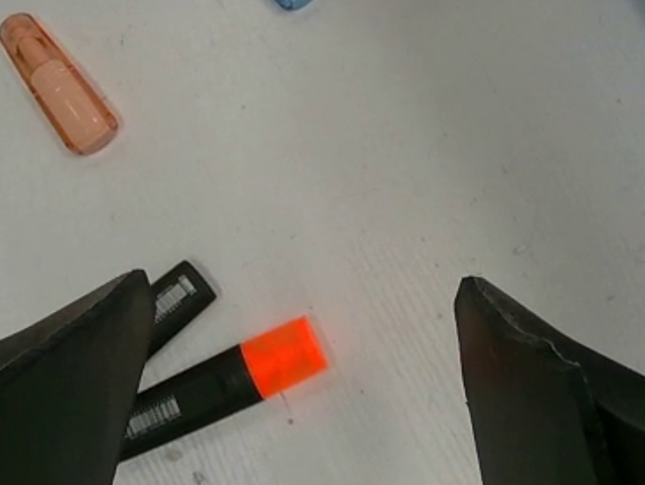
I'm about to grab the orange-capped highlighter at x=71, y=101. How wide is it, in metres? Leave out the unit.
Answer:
0.025
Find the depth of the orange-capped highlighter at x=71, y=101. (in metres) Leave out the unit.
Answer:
0.336
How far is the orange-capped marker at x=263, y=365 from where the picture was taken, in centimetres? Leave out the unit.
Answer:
30.3
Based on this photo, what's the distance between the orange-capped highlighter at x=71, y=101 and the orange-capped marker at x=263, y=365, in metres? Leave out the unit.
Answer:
0.159
